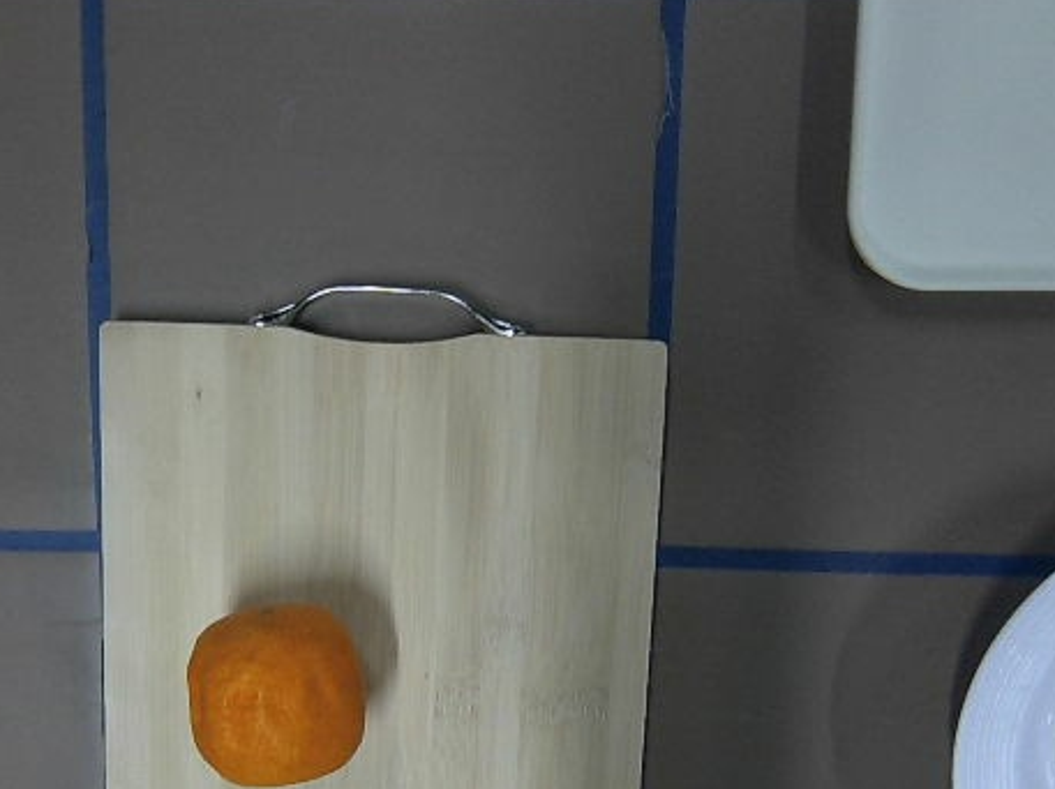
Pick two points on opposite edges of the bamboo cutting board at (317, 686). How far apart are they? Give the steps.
Physical size ≈ 24.2 cm
Opposite edges: (107, 678), (645, 699)
Size in pixels = √((645 − 107)² + (699 − 678)²) = 538 px
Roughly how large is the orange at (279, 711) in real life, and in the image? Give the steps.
Physical size ≈ 6.9 cm
Opposite edges: (266, 608), (288, 782)
Size in pixels = √((288 − 266)² + (782 − 608)²) = 175 px
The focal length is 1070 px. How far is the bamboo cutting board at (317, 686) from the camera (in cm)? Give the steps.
Distance = focal length × physical size / size in pixels = 1070 × 24.2 / 538 = 48.1 cm
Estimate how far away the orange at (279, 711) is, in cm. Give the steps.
Distance = focal length × physical size / size in pixels = 1070 × 6.9 / 175 = 42.2 cm
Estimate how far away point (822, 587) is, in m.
0.473
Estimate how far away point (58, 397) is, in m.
0.477
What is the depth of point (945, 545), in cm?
46.7
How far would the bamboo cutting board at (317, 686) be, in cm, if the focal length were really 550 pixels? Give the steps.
Distance = focal length × physical size / size in pixels = 550 × 24.2 / 538 = 24.7 cm
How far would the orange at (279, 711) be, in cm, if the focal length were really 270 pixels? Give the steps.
Distance = focal length × physical size / size in pixels = 270 × 6.9 / 175 = 10.6 cm
